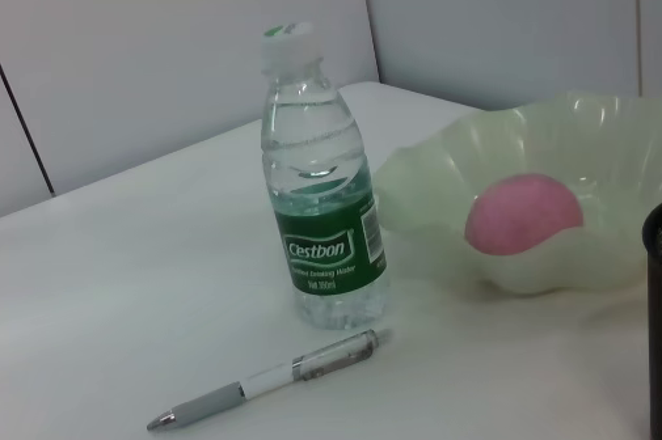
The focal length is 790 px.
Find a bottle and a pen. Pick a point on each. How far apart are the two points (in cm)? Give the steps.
Bottle: at (317, 174), depth ≈ 43.9 cm
Pen: at (358, 347), depth ≈ 45.9 cm
Offset across the image ≈ 10.1 cm
Depth offset = 45.9 − 43.9 = 2.0 cm
Straight-line distance = √(offset across the image² + depth offset²) = √(10.1² + 2.0²) = 10.3 cm
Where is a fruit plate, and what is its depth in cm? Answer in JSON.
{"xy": [611, 148], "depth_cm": 54.5}
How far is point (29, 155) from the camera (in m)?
0.84
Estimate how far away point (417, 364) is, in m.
0.44
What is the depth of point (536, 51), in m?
0.68
